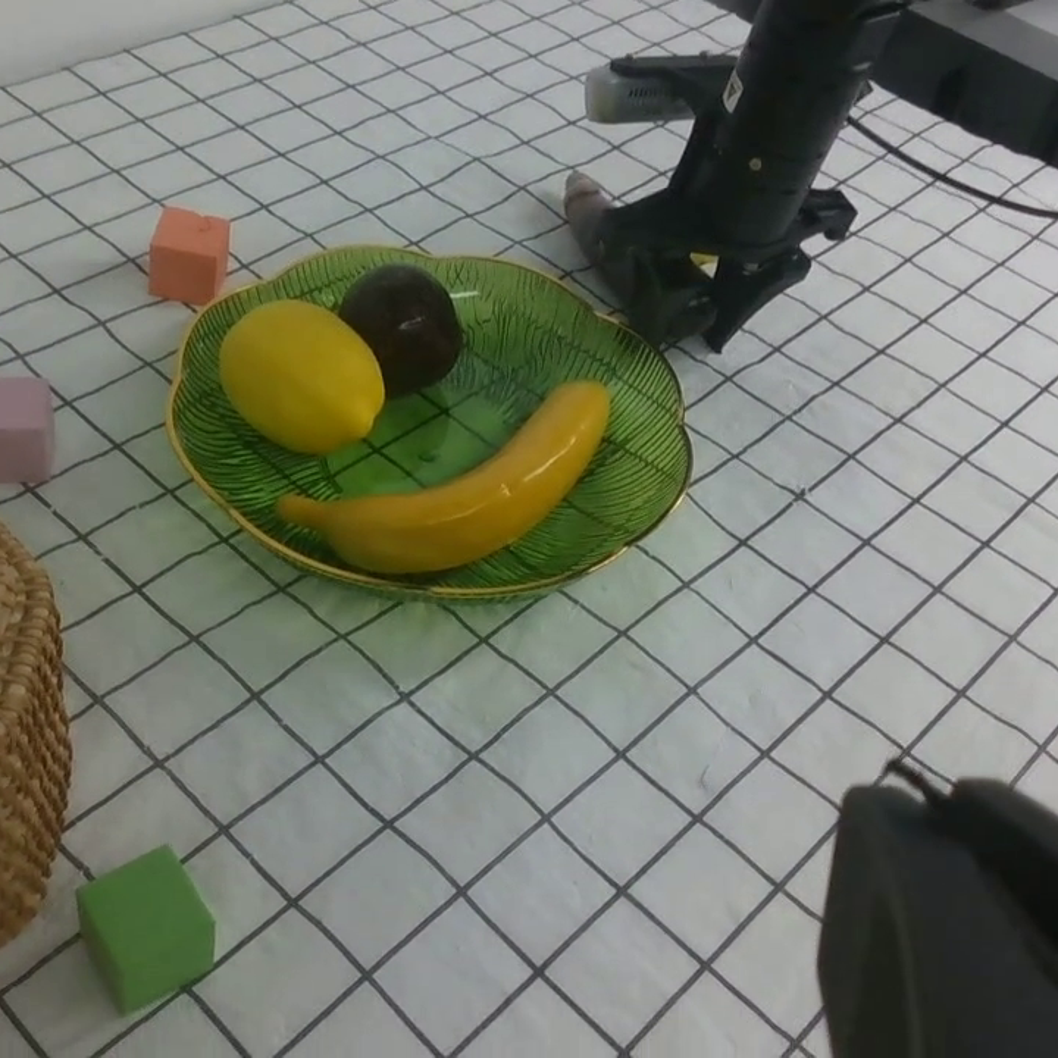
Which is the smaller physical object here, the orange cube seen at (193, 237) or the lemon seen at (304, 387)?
The orange cube.
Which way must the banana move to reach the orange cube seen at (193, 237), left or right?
Left.
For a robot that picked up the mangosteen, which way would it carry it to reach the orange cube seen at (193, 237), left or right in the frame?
Left.
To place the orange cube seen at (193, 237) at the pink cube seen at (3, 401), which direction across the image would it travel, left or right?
Left.
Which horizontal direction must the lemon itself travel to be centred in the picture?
Right.
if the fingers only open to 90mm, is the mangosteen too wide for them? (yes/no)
No.
